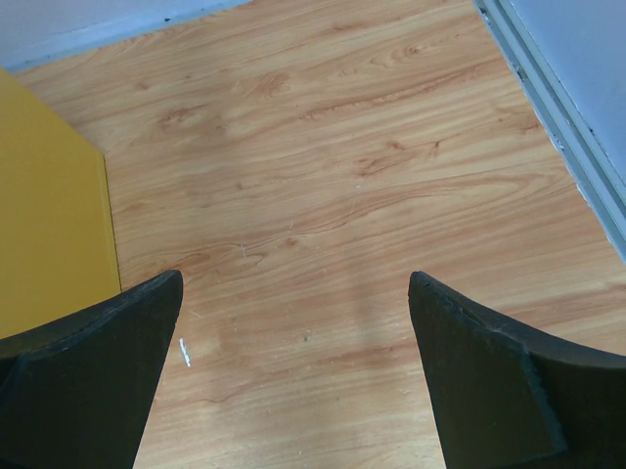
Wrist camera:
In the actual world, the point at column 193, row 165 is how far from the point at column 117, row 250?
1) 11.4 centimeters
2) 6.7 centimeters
1) 11.4 centimeters
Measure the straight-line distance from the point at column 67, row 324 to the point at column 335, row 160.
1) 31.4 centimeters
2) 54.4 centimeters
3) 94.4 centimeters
1) 31.4 centimeters
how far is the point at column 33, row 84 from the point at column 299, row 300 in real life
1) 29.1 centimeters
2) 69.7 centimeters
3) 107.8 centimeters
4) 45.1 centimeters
4) 45.1 centimeters
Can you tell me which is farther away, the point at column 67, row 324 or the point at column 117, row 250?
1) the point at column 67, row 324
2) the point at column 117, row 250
2) the point at column 117, row 250
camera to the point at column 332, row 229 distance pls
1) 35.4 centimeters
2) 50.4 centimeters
1) 35.4 centimeters
